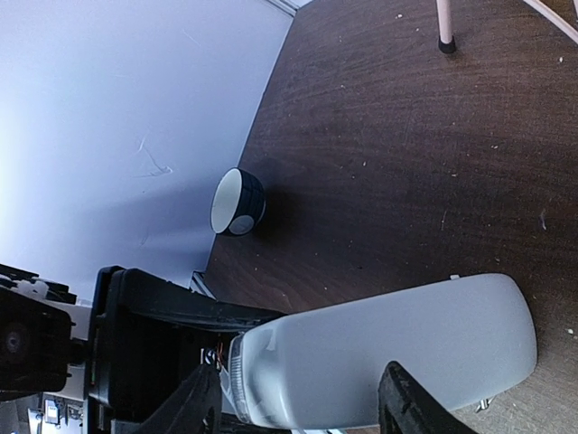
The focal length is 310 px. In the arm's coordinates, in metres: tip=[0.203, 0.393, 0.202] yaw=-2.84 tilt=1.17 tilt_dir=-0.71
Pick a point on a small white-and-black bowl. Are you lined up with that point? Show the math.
Small white-and-black bowl: at (237, 201)
Spot straight below the gripper: (298, 379)
Gap right in the image ≈ -0.280 m
Gap up in the image ≈ 0.237 m
Image right, in the arm's axes = (cos(yaw), sin(yaw)) = (cos(-2.84), sin(-2.84)) = (-0.955, -0.297)
Image up, in the arm's axes = (-sin(yaw), cos(yaw)) = (0.297, -0.955)
Move = gap right × image right + gap up × image up = -0.280 × (-0.955, -0.297) + 0.237 × (0.297, -0.955) = (0.338, -0.143) m
Target = tip + move = (0.203, 0.393) + (0.338, -0.143) = (0.541, 0.250) m
Length of the move = √(0.338² + (-0.143)²) = 0.367 m
Lined up (within 0.02 m)? 0.367 ≥ 0.02, so no
